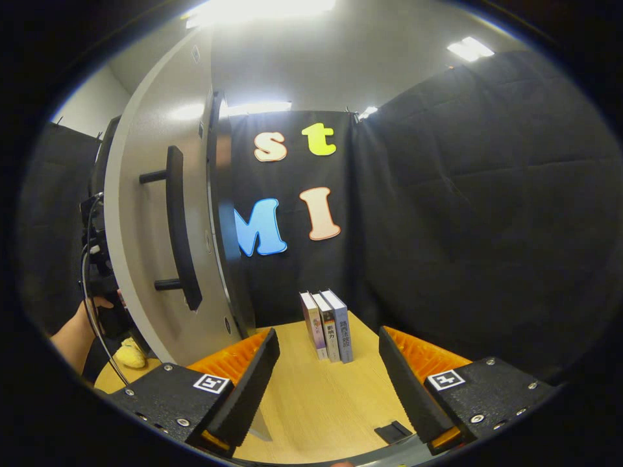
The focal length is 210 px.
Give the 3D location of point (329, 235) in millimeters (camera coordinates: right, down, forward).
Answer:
(89, 9, 1024)

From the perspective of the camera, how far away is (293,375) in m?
0.519

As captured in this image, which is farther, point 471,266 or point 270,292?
point 270,292

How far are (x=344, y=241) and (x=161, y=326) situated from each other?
969 mm

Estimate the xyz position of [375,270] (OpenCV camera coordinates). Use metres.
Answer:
(0.320, 0.209, 0.987)

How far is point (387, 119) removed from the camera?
0.908 m

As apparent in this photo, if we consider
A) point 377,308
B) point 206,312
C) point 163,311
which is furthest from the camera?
point 377,308

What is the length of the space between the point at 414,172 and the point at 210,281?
2.911ft

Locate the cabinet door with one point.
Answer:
(137,246)

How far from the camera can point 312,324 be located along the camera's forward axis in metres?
0.566

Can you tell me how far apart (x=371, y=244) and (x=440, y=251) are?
370mm

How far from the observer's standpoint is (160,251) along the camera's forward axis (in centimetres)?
15.2

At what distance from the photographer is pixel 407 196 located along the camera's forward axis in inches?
33.15

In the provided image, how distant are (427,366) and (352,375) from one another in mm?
581

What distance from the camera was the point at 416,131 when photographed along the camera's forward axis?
755mm

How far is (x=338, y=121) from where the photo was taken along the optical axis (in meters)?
1.152

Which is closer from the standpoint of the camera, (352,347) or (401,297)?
(352,347)

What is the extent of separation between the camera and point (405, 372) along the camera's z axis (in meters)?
0.077
